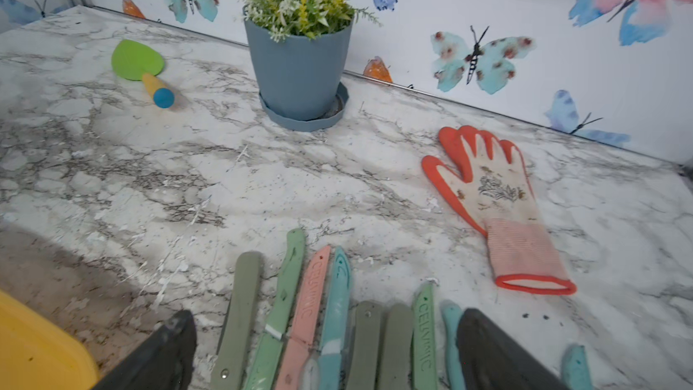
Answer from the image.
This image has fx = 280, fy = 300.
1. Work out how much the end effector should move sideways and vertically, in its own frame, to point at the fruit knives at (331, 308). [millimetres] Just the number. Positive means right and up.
9, -123
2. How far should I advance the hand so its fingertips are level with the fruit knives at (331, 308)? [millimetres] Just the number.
104
